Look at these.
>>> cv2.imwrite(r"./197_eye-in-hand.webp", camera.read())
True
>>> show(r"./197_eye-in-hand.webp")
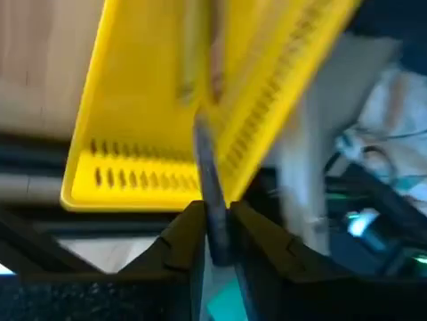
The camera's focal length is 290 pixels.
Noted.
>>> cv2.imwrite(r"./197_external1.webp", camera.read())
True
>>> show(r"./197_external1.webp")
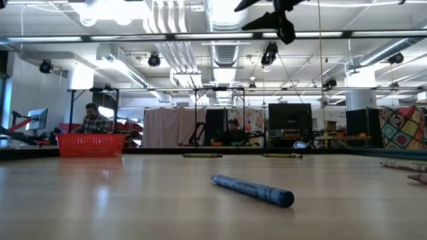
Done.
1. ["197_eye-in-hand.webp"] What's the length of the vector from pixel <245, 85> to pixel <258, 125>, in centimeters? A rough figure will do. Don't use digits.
three centimetres
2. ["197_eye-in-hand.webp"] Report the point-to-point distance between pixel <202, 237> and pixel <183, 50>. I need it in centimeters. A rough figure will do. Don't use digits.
thirteen centimetres
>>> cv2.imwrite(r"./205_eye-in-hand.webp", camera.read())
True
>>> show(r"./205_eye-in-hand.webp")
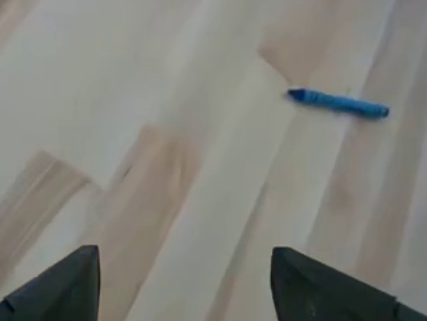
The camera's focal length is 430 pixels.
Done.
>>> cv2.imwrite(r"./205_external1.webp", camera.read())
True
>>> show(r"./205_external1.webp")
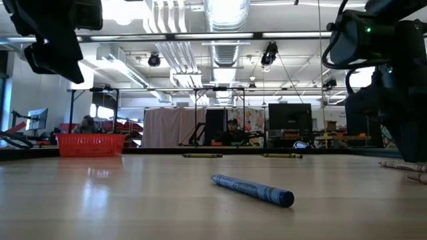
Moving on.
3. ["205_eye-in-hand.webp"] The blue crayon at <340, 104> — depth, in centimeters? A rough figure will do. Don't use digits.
thirty-four centimetres
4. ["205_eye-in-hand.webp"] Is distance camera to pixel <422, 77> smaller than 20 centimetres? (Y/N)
N
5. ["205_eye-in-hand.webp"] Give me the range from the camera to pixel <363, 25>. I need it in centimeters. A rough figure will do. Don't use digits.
thirty-eight centimetres
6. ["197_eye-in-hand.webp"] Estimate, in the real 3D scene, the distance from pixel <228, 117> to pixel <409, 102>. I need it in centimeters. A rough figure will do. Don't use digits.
one hundred sixty-eight centimetres
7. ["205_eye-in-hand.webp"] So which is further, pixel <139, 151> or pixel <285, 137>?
pixel <285, 137>
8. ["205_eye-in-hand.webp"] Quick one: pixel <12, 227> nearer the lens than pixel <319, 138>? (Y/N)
Y
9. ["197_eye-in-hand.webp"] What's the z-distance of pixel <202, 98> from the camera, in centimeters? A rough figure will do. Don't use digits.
twenty centimetres
